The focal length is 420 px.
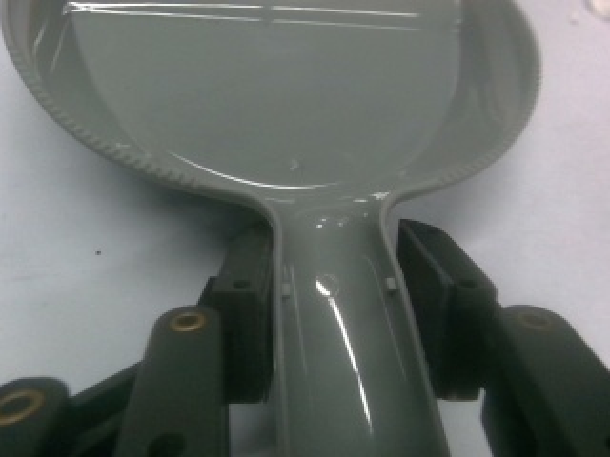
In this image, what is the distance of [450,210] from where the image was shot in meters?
0.143

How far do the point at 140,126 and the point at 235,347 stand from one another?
94 mm

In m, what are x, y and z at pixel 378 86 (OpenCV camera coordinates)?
(0.030, -0.058, 0.168)

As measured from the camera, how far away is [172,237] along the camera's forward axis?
0.415ft

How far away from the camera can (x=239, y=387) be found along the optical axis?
0.074 meters

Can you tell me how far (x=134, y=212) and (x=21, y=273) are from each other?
0.115 feet

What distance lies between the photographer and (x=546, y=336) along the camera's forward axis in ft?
0.214

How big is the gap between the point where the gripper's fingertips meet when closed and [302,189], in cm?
2.5

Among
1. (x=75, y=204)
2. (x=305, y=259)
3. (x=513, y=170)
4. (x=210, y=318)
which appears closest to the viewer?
(x=210, y=318)

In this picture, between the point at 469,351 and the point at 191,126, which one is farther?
the point at 191,126

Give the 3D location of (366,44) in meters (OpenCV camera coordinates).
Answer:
(0.027, -0.079, 0.178)

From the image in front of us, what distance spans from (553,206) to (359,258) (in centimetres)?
9.8

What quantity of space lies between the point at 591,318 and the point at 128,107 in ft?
0.551

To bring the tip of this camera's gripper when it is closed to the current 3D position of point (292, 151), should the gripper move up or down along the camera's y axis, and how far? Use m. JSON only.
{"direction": "up", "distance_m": 0.034}

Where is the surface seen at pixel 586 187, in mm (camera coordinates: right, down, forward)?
(107, -16, 158)

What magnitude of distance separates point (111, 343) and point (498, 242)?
4.90 inches

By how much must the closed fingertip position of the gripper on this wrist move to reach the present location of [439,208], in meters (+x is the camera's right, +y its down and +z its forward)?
(0.038, -0.014, 0.026)

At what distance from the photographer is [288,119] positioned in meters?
0.152

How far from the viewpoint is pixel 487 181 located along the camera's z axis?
0.152 meters

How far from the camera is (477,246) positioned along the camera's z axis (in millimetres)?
139

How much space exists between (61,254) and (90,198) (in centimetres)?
2.0

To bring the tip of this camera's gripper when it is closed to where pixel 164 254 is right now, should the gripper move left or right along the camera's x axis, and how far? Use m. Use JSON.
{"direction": "left", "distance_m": 0.050}

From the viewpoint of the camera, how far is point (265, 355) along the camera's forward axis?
0.075 metres

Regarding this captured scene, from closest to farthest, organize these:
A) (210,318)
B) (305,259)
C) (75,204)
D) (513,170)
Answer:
1. (210,318)
2. (305,259)
3. (75,204)
4. (513,170)

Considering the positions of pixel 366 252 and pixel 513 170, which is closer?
pixel 366 252

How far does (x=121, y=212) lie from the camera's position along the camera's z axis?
0.128 meters

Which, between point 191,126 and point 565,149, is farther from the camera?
point 565,149
